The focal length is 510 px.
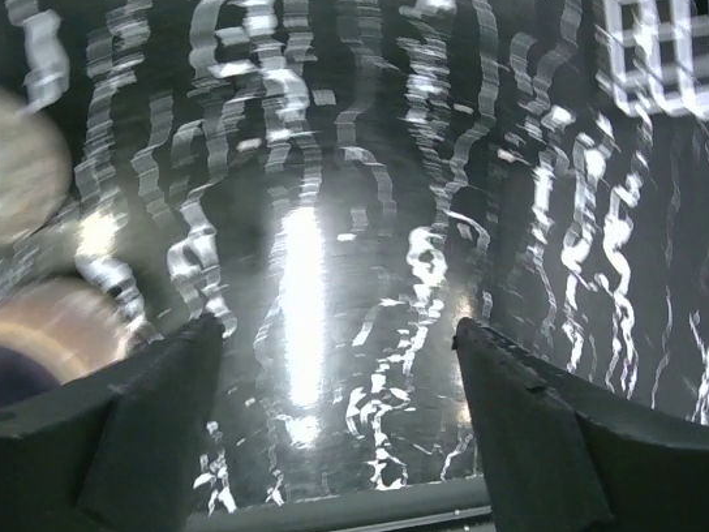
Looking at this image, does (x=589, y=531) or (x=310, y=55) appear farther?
(x=310, y=55)

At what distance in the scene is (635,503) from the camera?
0.204 feet

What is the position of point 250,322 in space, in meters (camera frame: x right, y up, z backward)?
(-0.071, -0.039, -0.347)

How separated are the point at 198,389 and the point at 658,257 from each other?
0.43 m

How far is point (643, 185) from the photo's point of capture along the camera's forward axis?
41.6 centimetres

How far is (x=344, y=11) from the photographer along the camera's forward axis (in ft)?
1.09

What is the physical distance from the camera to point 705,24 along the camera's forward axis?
0.31 metres

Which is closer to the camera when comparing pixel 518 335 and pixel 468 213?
pixel 468 213

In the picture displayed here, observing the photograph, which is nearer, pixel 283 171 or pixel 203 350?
pixel 203 350

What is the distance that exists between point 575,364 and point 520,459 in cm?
36.0

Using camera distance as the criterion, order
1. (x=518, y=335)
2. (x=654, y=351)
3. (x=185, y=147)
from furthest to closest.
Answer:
(x=654, y=351) → (x=518, y=335) → (x=185, y=147)

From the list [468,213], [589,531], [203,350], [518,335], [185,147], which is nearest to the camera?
[589,531]

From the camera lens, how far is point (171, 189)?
321mm

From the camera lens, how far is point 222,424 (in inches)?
13.87

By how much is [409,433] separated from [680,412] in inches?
10.44

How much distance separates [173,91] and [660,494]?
324mm

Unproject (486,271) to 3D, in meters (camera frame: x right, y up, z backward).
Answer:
(0.101, -0.004, -0.389)

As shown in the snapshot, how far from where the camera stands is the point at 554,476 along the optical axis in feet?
0.28

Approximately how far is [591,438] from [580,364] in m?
0.39

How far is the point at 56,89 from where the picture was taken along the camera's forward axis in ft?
0.97

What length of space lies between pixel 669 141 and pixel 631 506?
1.444 feet

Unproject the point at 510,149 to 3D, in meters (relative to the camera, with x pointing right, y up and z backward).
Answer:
(0.116, 0.087, -0.380)

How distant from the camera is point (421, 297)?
37.8 cm
